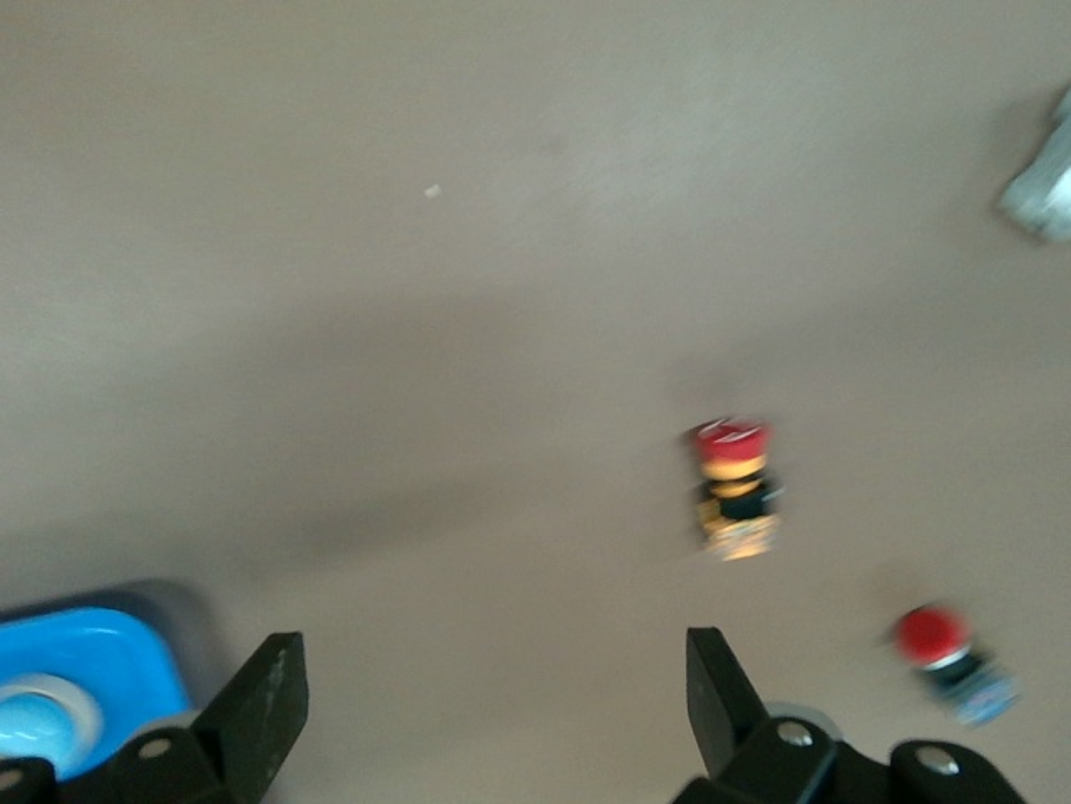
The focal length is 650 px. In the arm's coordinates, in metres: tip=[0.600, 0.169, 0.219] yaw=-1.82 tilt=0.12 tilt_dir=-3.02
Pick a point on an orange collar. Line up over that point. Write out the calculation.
Orange collar: at (735, 486)
Spot straight below the gripper: (500, 422)
Error right in the image ≈ 0.134 m
Error up in the image ≈ -0.035 m
Image right, in the arm's axes = (cos(yaw), sin(yaw)) = (cos(-1.82), sin(-1.82)) = (-0.247, -0.969)
Image up, in the arm's axes = (-sin(yaw), cos(yaw)) = (0.969, -0.247)
Move = error right × image right + error up × image up = 0.134 × (-0.247, -0.969) + (-0.035) × (0.969, -0.247) = (-0.067, -0.121) m
Goal = tip + move = (0.600, 0.169) + (-0.067, -0.121) = (0.533, 0.048) m
Distance to move = √((-0.067)² + (-0.121)²) = 0.138 m
Lined up before the move (within 0.02 m)? 0.138 ≥ 0.02, so no
